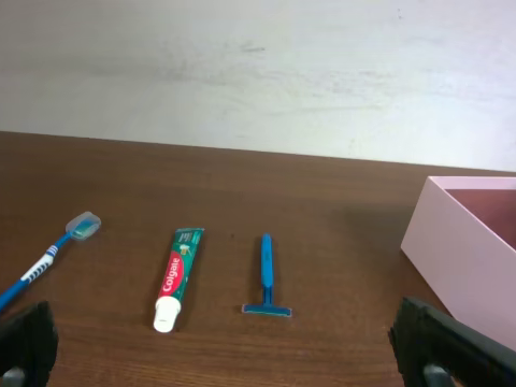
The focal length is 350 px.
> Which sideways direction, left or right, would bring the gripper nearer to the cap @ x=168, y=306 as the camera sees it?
left
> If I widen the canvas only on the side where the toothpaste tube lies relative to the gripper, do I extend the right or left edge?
left
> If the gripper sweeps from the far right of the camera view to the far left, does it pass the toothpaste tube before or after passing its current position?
after
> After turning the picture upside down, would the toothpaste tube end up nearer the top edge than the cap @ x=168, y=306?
no
